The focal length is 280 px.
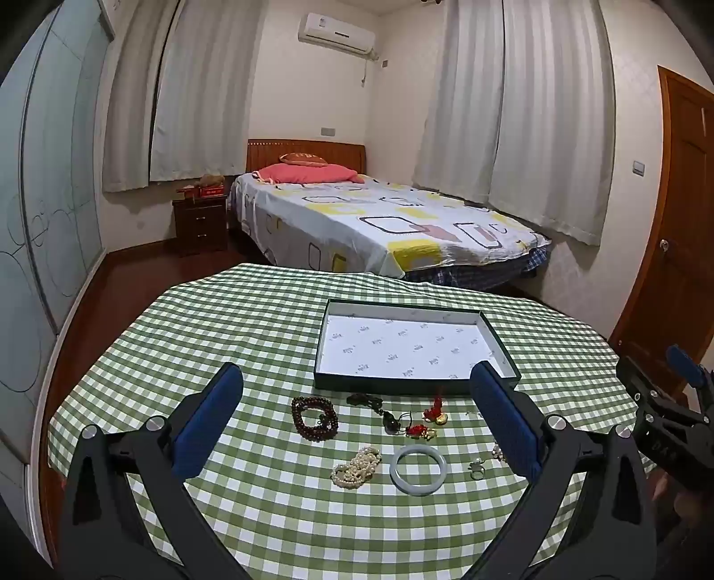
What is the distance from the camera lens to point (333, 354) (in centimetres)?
45.4

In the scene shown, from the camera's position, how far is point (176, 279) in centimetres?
162.5

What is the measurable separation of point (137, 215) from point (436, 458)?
8.901ft

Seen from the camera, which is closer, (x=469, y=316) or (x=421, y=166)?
(x=469, y=316)

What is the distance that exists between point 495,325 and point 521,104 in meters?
1.779

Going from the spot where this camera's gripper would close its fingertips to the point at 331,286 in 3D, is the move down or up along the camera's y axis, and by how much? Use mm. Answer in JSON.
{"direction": "up", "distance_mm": 39}

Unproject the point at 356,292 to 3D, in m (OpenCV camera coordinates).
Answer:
(-0.001, 0.012, 0.654)

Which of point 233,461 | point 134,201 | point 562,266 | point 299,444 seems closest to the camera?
point 233,461

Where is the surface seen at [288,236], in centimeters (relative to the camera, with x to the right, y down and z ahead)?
(-33.3, -24.9, 129.7)

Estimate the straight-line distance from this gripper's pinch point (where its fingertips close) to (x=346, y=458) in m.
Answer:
0.228

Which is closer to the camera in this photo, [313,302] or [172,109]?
[313,302]

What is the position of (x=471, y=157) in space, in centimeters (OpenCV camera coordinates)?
(87.2, -99.6, 181.0)

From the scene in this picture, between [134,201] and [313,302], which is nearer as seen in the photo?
[313,302]

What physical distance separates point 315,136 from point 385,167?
0.821 metres

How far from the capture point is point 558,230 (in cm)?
143.3

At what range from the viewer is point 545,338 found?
0.542 m

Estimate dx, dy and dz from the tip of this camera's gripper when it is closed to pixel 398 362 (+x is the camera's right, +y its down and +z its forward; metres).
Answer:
(0.070, 0.091, 0.319)

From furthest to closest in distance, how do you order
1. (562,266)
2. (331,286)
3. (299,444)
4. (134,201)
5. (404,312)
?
1. (134,201)
2. (562,266)
3. (331,286)
4. (404,312)
5. (299,444)

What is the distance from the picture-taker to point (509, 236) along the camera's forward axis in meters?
1.358

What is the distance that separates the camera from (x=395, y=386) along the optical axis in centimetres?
37.4

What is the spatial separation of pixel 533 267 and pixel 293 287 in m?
1.490

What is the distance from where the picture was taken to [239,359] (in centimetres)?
41.2

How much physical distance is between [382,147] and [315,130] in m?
0.748

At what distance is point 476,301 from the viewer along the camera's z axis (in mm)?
722

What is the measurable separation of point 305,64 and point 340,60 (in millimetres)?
430

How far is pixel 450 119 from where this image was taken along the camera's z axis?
6.195ft

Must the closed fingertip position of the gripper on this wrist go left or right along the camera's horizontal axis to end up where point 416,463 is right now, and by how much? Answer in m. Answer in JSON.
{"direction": "right", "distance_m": 0.072}
